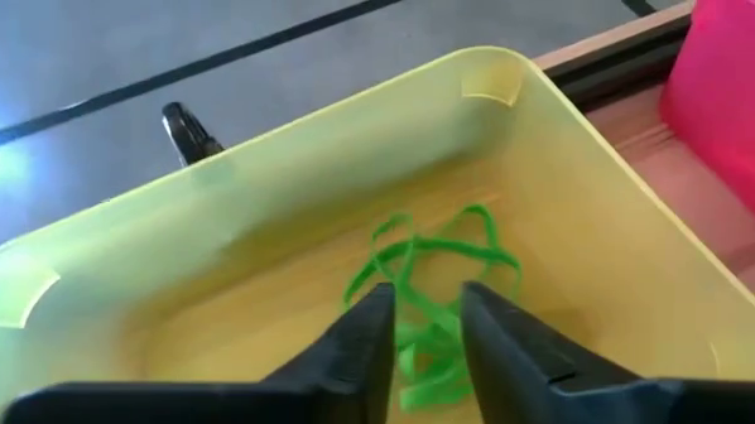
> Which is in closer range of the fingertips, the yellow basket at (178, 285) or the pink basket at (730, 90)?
the yellow basket
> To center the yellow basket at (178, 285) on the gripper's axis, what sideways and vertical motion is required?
9.7 cm left; 2.1 cm down
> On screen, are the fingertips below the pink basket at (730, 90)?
yes
